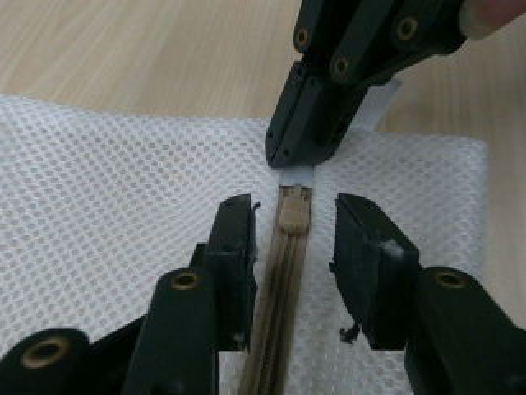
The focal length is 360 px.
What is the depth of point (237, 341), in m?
0.07
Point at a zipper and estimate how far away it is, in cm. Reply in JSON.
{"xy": [265, 366], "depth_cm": 11.6}
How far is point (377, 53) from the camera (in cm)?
10.1
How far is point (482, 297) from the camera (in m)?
0.06
